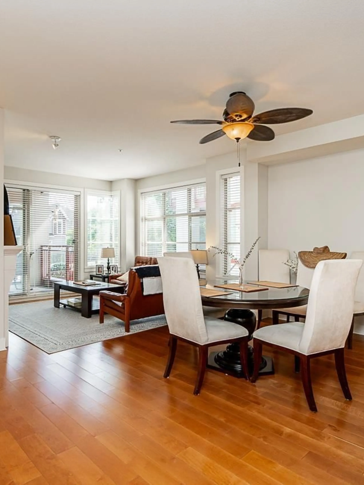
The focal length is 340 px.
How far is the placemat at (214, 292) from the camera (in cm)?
300.8
